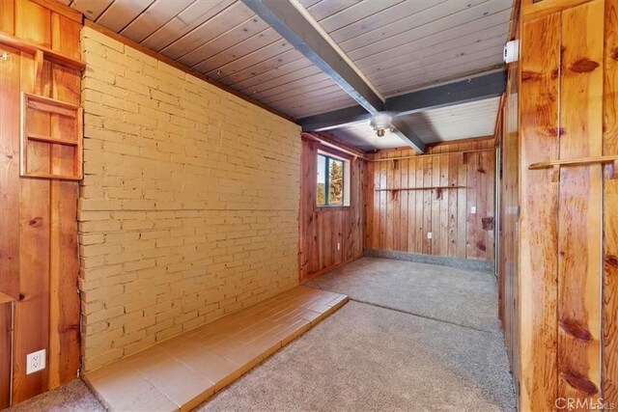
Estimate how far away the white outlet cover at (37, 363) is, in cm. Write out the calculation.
Opposite edges: (45, 348), (26, 374)
Real span ≈ 18.5 cm
Span in the image = sqrt((45 - 26)^2 + (374 - 348)^2) = 32 px
Focal length ≈ 250 px
Distance = focal length * real span / span in the image = 250 * 18.5 / 32 = 144.5 cm
